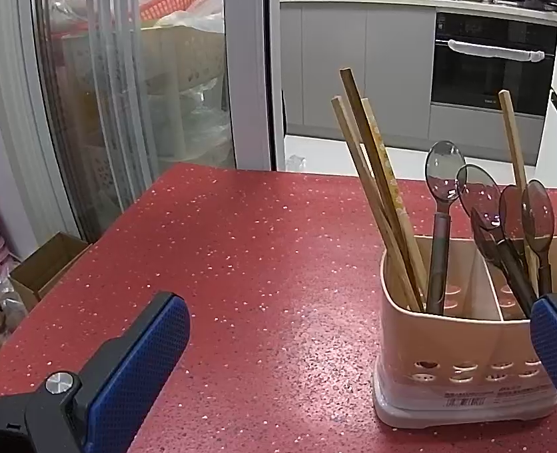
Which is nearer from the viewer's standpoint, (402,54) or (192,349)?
(192,349)

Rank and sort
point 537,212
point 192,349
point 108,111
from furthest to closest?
point 108,111
point 192,349
point 537,212

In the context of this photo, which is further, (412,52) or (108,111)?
(412,52)

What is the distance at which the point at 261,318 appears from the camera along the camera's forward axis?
0.40 metres

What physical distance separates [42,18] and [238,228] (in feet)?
2.56

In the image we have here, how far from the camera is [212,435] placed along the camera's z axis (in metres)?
0.29

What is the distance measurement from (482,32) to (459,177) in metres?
1.72

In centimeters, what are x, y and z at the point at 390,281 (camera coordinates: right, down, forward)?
(7.0, 3.6, 25.5)

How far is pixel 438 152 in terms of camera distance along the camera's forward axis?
28.4cm

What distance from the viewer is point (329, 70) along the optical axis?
2003 mm

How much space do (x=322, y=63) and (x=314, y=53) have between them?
0.224 ft

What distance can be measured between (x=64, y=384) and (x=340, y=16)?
6.790 ft

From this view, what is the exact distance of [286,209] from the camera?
1.875ft

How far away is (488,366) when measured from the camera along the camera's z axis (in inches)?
8.93

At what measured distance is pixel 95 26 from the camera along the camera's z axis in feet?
2.36

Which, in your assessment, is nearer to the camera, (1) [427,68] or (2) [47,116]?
(2) [47,116]

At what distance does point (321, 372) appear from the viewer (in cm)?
33.7

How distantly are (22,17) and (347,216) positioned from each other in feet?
3.04

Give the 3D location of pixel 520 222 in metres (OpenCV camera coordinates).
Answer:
(0.162, 0.001, 0.245)

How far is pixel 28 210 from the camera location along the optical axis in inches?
41.10

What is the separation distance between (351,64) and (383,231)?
1884mm

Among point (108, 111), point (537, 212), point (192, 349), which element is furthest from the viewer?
point (108, 111)

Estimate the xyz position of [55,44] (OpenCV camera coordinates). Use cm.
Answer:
(-57.0, -41.0, 83.1)
